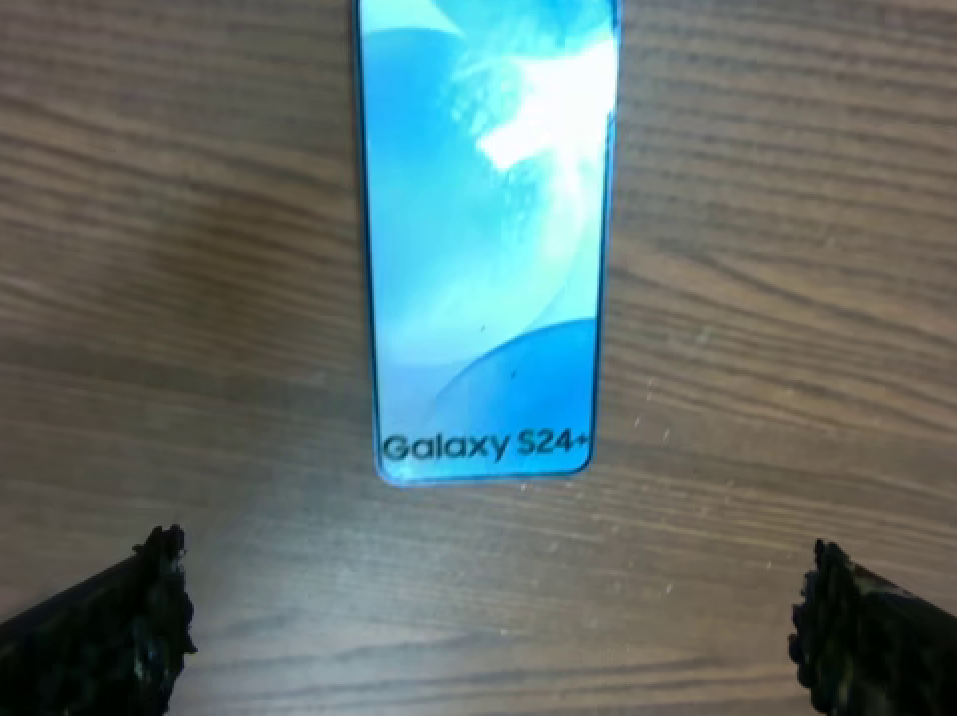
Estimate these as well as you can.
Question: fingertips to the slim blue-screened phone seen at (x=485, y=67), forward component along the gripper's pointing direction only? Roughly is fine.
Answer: It's 13 centimetres.

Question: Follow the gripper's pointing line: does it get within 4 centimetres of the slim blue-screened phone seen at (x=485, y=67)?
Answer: nope

